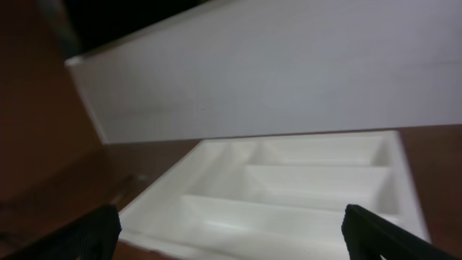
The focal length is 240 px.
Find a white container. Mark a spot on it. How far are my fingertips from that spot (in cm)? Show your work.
Where the fingertips would meet: at (228, 215), depth ≈ 9.5 cm
White container: at (240, 191), depth ≈ 43.9 cm
Forward = object depth − fingertip depth = 43.9 − 9.5 = 34.4 cm
Right of the fingertips ≈ 2.1 cm
Down from the fingertips ≈ 8.3 cm
Total distance = √(forward² + right² + down²) = √(34.4² + 2.1² + 8.3²) = 35.4 cm
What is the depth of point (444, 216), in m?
0.298
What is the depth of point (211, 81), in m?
0.698
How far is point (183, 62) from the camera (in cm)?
71.2
